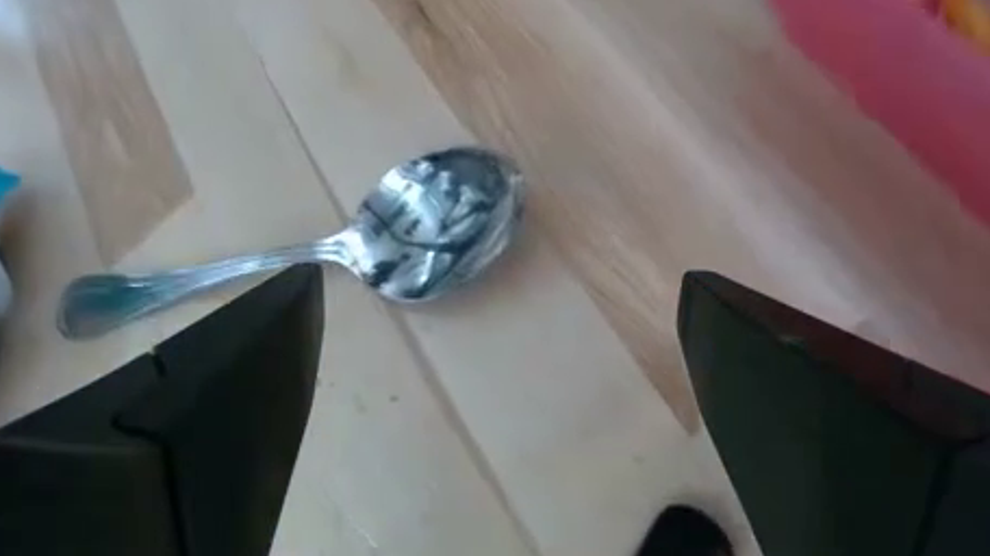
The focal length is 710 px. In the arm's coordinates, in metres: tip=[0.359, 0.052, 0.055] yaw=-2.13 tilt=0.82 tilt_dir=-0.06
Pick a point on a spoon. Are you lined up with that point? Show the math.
Spoon: at (435, 220)
Going straight down, the gripper lands at: (613, 338)
Gap right in the picture ~ -0.037 m
Gap up in the picture ~ 0.029 m
Picture right, in the arm's axes = (cos(yaw), sin(yaw)) = (cos(-2.13), sin(-2.13)) = (-0.531, -0.848)
Picture up, in the arm's axes = (-sin(yaw), cos(yaw)) = (0.848, -0.531)
Move = gap right * picture right + gap up * picture up = -0.037 * (-0.531, -0.848) + 0.029 * (0.848, -0.531) = (0.044, 0.016) m
Goal = tip + move = (0.359, 0.052) + (0.044, 0.016) = (0.403, 0.068) m
Length of the move = sqrt(0.044**2 + 0.016**2) = 0.047 m
Lined up (within 0.02 m)? 0.047 >= 0.02, so no
